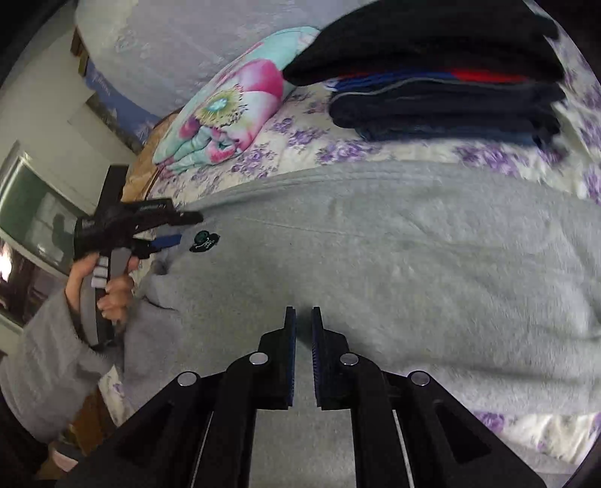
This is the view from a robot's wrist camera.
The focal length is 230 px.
Where along the depth axis is the spot near (x=376, y=263), counting from the camera, in centimeters? Format: JSON
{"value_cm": 14}
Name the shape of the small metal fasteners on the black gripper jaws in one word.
Round
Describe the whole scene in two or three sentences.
A grey garment is spread out on a bed with a purple floral sheet, with a stack of dark folded clothes and a colorful floral fabric behind it. On the left, a hand in a grey sleeve holds a black gripper device near the garment. Another pair of black gripper jaws reaches in from the bottom of the view.
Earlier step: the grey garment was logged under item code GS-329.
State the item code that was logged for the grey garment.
The grey garment was logged under item code GS-329.
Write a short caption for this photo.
Handheld black grippers work on a grey garment laid across a floral bedsheet.
